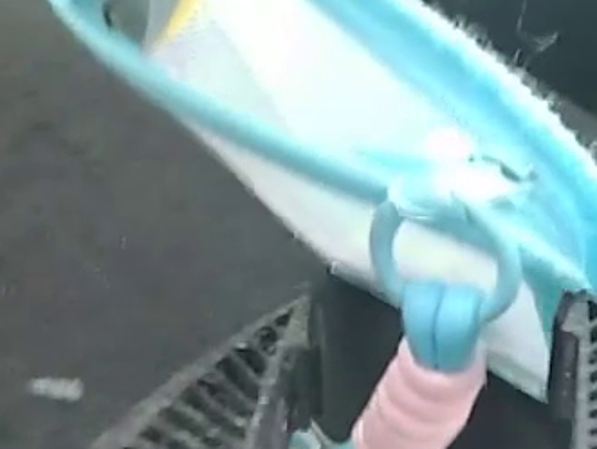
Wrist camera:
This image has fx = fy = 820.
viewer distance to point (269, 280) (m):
0.321
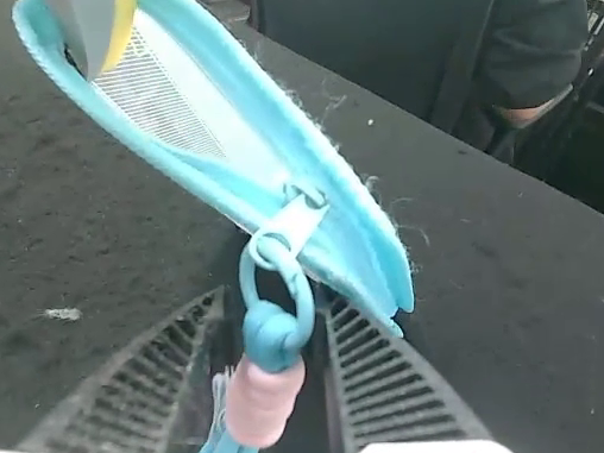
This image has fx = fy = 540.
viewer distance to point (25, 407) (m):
0.222
